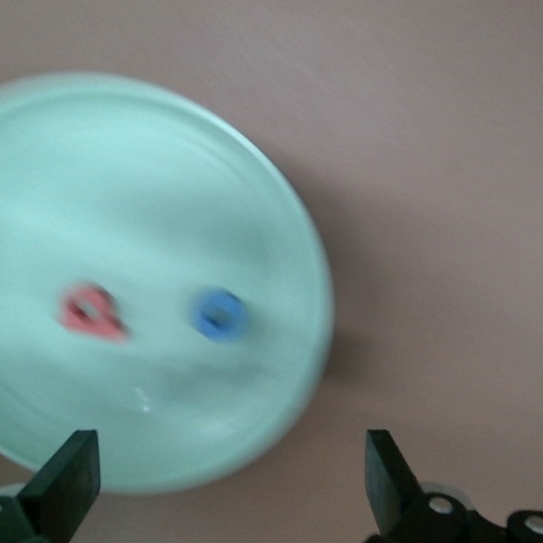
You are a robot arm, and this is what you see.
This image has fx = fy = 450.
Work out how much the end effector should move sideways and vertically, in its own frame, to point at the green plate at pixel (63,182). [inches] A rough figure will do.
3 inches to the left; 4 inches up

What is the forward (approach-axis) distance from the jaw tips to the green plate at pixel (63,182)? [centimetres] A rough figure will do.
5 centimetres

